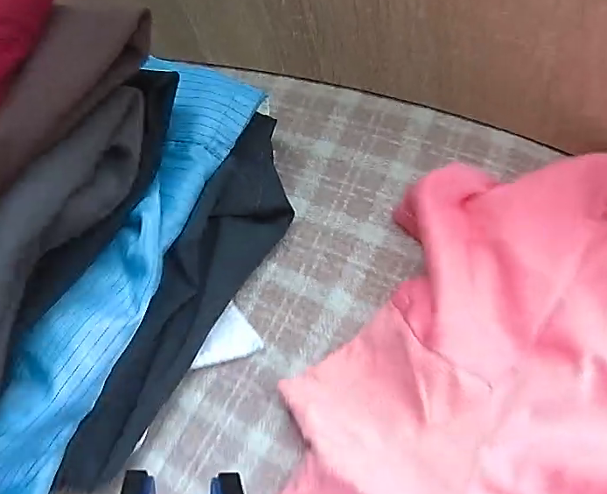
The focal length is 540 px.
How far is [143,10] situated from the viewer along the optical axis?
14.07 inches

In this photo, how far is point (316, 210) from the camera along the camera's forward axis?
397mm

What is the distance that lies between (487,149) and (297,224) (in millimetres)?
152

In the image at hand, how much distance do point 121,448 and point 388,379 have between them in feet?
0.60

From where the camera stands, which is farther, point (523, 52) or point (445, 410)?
point (523, 52)

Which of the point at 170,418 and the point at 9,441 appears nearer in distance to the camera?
the point at 9,441

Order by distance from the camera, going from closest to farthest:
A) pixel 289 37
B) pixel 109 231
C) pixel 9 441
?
pixel 9 441 < pixel 109 231 < pixel 289 37

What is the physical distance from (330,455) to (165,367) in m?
0.13

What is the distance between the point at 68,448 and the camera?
0.32 metres

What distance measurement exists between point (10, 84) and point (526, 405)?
361 millimetres

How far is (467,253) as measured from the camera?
13.33 inches

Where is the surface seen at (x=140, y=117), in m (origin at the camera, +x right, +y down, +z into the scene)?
(-0.110, -0.094, 0.362)

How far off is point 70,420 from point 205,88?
27.2 centimetres

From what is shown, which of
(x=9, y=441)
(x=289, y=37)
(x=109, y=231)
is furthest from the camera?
(x=289, y=37)

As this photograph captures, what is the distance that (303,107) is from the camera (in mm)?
451

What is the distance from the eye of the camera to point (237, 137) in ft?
1.37

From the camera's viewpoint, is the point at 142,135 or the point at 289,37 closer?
the point at 142,135

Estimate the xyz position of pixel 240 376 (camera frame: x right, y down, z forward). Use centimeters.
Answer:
(-4.1, 8.6, 35.2)

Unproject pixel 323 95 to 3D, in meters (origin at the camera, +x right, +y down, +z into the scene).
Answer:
(0.021, -0.129, 0.450)

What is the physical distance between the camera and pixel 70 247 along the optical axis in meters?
0.33

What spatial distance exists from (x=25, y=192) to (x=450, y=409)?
285 millimetres

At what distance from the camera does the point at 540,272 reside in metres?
0.32

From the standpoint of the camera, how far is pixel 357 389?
1.059 ft
